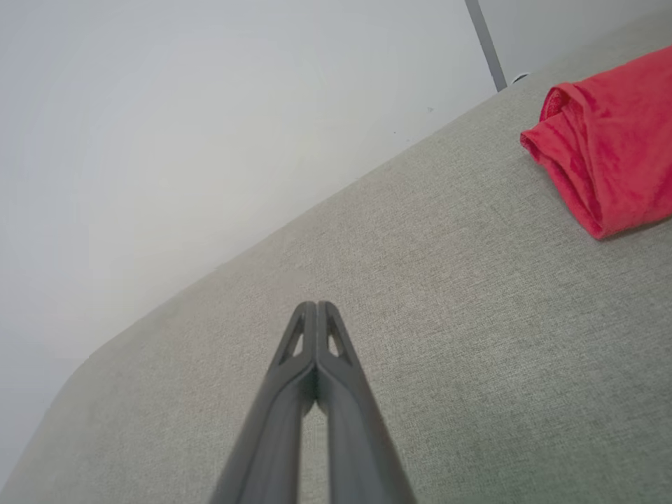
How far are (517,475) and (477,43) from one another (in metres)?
0.577

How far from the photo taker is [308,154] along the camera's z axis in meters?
0.618

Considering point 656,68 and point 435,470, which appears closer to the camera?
point 435,470

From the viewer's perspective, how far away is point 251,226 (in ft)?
2.265

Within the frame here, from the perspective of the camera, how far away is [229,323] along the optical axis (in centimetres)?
35.3

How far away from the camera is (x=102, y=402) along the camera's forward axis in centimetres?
42.0

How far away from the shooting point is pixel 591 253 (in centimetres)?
19.7

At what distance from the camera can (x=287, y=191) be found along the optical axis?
65.5 centimetres

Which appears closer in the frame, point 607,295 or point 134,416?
point 607,295

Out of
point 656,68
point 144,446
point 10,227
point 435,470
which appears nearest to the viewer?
point 435,470

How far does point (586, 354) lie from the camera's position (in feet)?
0.546

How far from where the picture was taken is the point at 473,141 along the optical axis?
339 mm

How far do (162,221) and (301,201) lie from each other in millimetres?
277

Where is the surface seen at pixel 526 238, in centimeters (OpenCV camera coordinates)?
(11.9, -0.9, 22.7)

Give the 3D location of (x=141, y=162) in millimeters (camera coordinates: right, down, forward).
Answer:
(-347, -160, 592)

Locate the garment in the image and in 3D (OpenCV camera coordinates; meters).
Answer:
[641,132], at (0.178, -0.070, 0.208)

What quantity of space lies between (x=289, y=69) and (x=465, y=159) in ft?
1.151

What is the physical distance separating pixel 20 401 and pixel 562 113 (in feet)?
3.877
